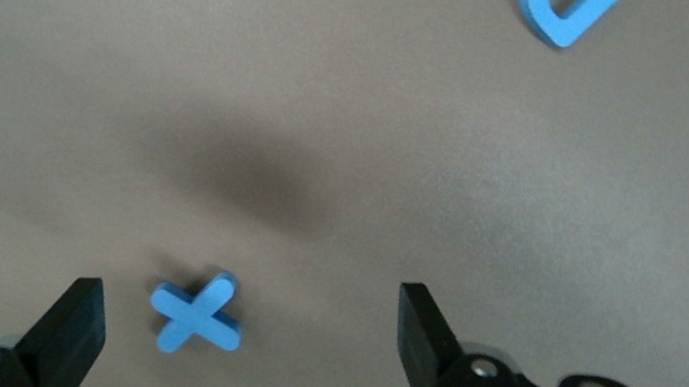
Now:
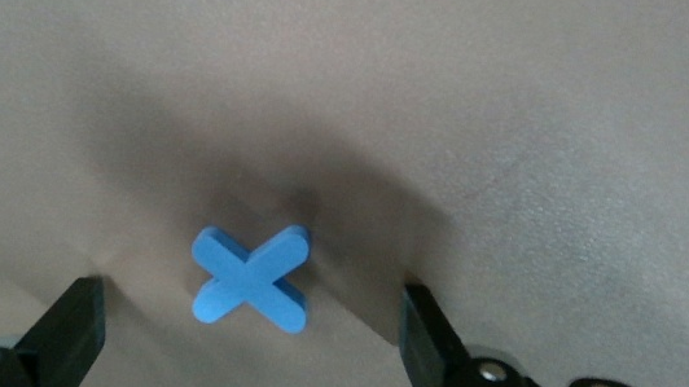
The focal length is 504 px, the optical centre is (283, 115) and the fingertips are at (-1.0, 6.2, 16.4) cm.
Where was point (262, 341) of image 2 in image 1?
[210, 359]
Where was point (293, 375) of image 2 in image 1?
[238, 383]
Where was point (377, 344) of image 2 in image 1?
[295, 350]
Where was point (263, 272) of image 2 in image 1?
[204, 309]
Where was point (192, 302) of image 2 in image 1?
[157, 339]
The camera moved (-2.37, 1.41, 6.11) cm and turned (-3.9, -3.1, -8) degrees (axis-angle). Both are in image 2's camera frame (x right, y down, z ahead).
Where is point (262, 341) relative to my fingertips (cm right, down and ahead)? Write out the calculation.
Match in image 1: (210, 359)
Lens distortion: small
Corrected for the turn = (210, 359) rotated by (3.9, 3.1, 8) degrees = (210, 306)
Shift in x = 210 - 262 = -52 px
Pixels from centre = 210 - 283 = -73 px
Depth = (focal length * move right - pixels from centre * move ahead) / shift = (504 * (-2.37) - (-73) * 6.11) / (-52) = (-1194.48 - (-446.03)) / (-52) = -748.45 / (-52) = 14.4 cm
Right of the camera = (x - centre x) * depth / focal length = (262 - 283) * 14.4 / 504 = -0.6 cm
Down from the camera = (y - centre y) * depth / focal length = (341 - 115) * 14.4 / 504 = 6.5 cm
Offset = (right, down, depth) - fingertips = (-0.6, 6.5, 14.4) - (-1.0, 6.2, 16.4) = (0.4, 0.3, -2.0) cm
Between the fingers? yes
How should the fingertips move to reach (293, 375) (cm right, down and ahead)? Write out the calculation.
Match in image 1: (238, 383)
Lens distortion: small
Corrected for the turn = (238, 383) rotated by (3.9, 3.1, 8) degrees = (233, 333)
Shift in x = 233 - 293 = -60 px
Pixels from centre = 233 - 283 = -50 px
Depth = (focal length * move right - pixels from centre * move ahead) / shift = (504 * (-2.37) - (-50) * 6.11) / (-60) = (-1194.48 - (-305.5)) / (-60) = -888.98 / (-60) = 14.8 cm
Right of the camera = (x - centre x) * depth / focal length = (293 - 283) * 14.8 / 504 = 0.3 cm
Down from the camera = (y - centre y) * depth / focal length = (375 - 115) * 14.8 / 504 = 7.6 cm
Offset = (right, down, depth) - fingertips = (0.3, 7.6, 14.8) - (-1.0, 6.2, 16.4) = (1.3, 1.4, -1.6) cm
Between the fingers? maybe
